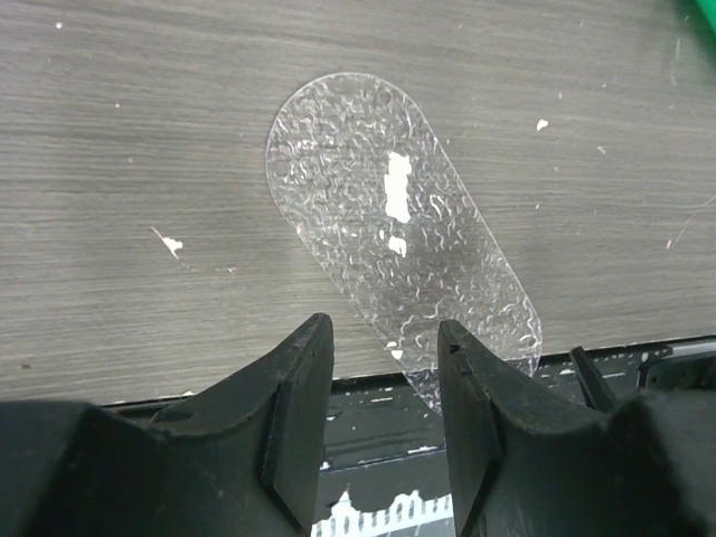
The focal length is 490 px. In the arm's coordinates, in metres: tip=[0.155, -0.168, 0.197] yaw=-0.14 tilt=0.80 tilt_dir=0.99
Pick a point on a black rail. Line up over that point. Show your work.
Black rail: at (398, 414)
Going straight down, the gripper lands at: (273, 257)
Error right in the picture ≈ 0.092 m
Error up in the picture ≈ -0.128 m
Picture right, in the arm's axes = (cos(yaw), sin(yaw)) = (cos(-0.14), sin(-0.14)) = (0.990, -0.140)
Picture up, in the arm's axes = (-sin(yaw), cos(yaw)) = (0.140, 0.990)
Move = error right * picture right + error up * picture up = 0.092 * (0.990, -0.140) + (-0.128) * (0.140, 0.990) = (0.073, -0.140) m
Target = tip + move = (0.155, -0.168) + (0.073, -0.140) = (0.228, -0.308) m
Distance to move = sqrt(0.073^2 + (-0.140)^2) = 0.158 m
Lined up before moving (within 0.02 m)? 0.158 >= 0.02, so no
